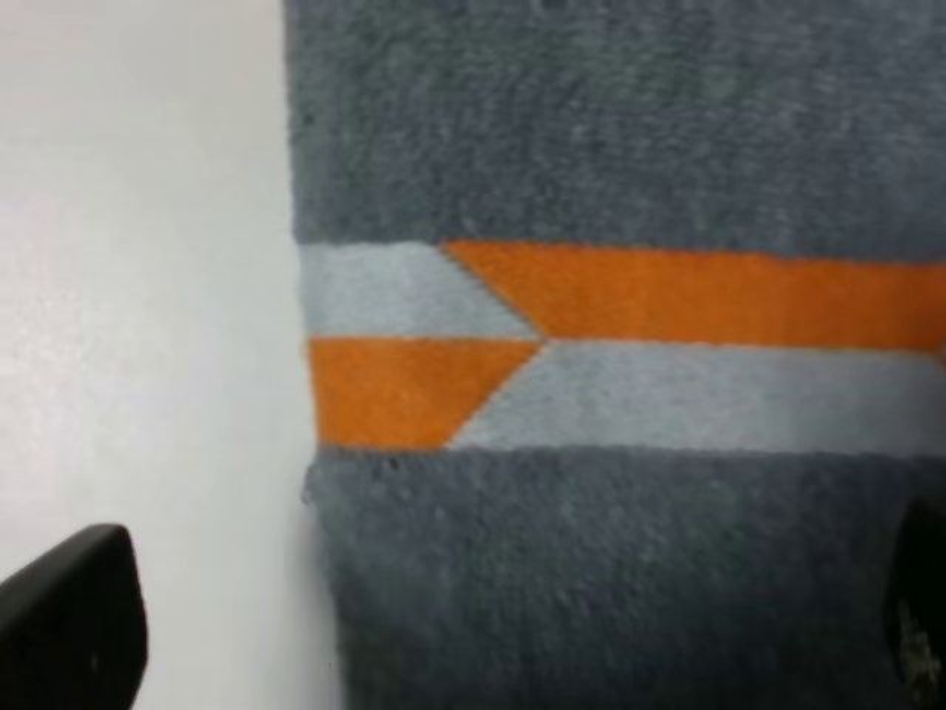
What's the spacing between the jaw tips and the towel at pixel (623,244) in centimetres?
5.8 centimeters
